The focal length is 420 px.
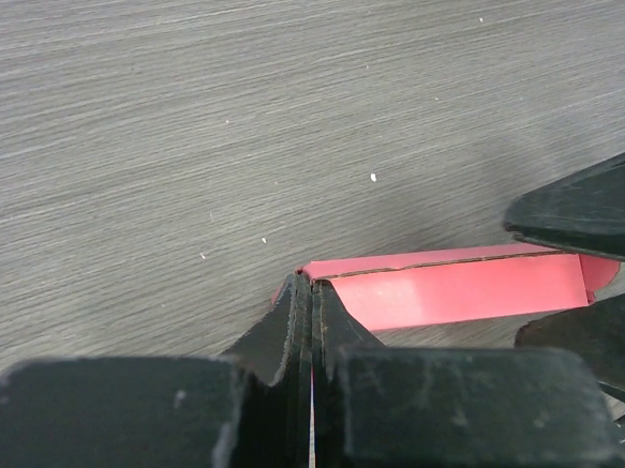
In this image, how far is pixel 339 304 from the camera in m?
0.12

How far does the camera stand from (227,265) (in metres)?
0.23

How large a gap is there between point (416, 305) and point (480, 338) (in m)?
0.11

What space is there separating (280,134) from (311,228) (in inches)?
2.50

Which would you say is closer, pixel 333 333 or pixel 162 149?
pixel 333 333

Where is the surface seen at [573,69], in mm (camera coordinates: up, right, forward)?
(131, 207, 329)

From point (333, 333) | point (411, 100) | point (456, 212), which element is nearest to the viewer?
point (333, 333)

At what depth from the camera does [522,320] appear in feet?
0.83

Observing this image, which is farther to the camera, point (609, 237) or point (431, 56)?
point (431, 56)

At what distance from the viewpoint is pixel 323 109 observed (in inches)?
10.76

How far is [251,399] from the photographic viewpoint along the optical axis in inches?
1.66

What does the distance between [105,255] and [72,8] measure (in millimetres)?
162

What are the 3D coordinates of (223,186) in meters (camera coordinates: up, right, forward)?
(0.027, -0.051, 0.244)

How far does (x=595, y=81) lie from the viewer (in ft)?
1.08

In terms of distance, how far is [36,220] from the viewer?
0.22 metres

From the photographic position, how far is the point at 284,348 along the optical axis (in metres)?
0.09

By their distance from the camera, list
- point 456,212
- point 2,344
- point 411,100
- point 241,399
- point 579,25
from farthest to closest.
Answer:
1. point 579,25
2. point 411,100
3. point 456,212
4. point 2,344
5. point 241,399

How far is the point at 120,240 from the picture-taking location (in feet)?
0.73

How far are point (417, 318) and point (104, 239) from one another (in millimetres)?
166

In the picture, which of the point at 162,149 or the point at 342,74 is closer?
the point at 162,149

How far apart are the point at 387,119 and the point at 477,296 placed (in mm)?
156

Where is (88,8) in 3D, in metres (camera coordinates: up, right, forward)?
(0.141, -0.140, 0.264)

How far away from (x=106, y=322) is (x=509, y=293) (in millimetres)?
188
